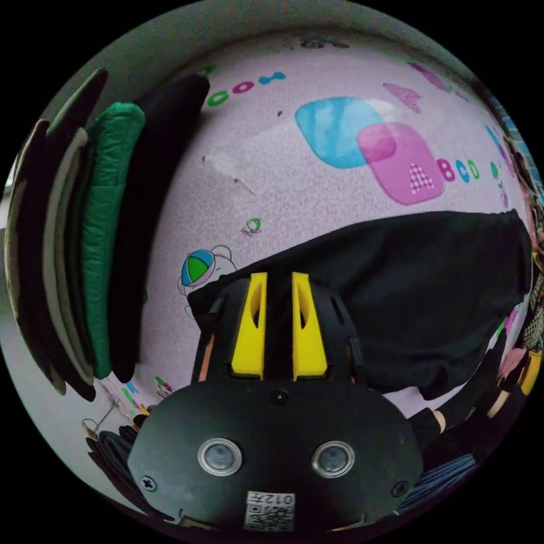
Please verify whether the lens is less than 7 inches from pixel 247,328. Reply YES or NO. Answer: YES
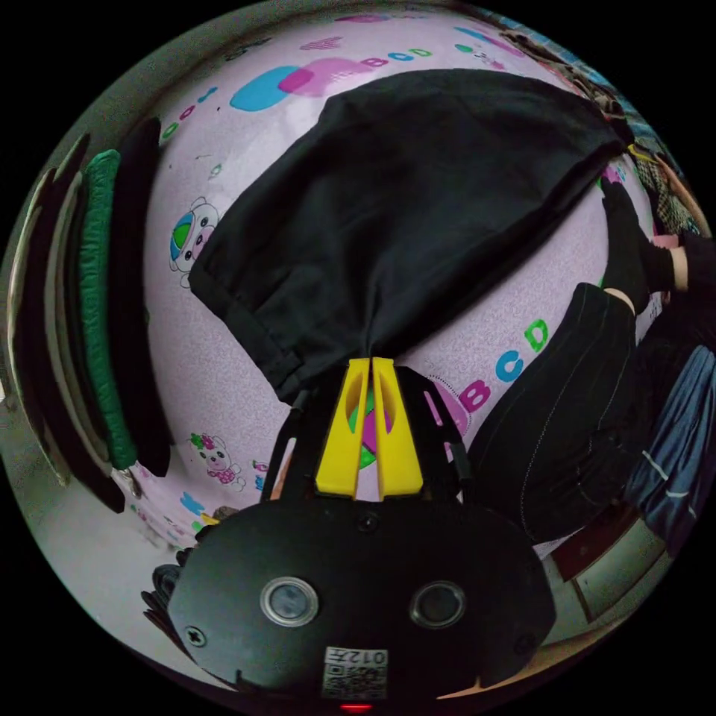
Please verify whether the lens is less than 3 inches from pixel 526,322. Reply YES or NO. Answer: NO
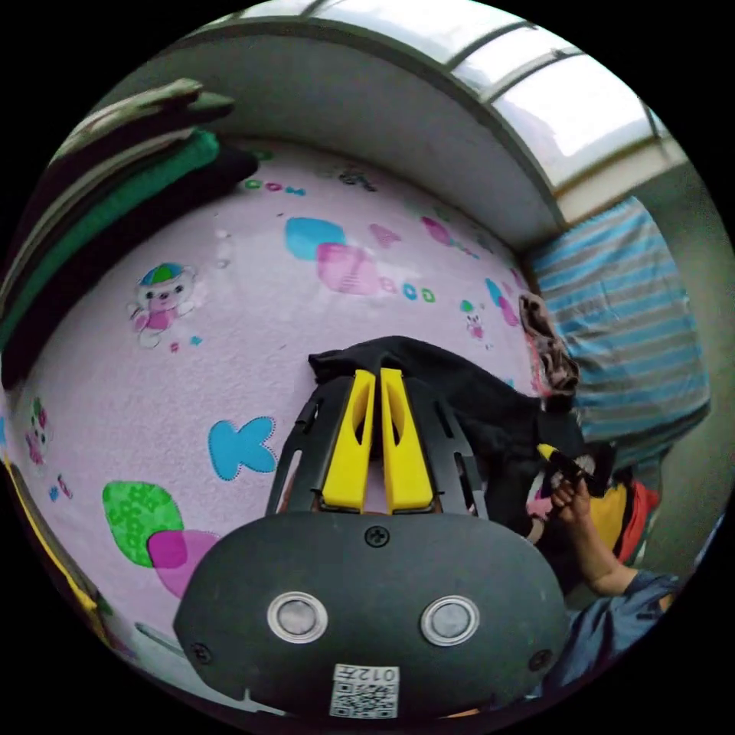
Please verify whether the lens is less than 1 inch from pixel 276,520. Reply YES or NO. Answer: NO
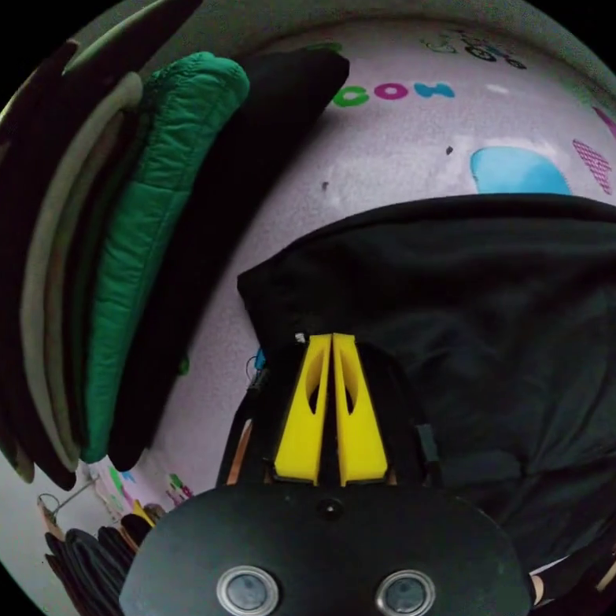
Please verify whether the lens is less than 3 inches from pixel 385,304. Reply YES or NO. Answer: NO
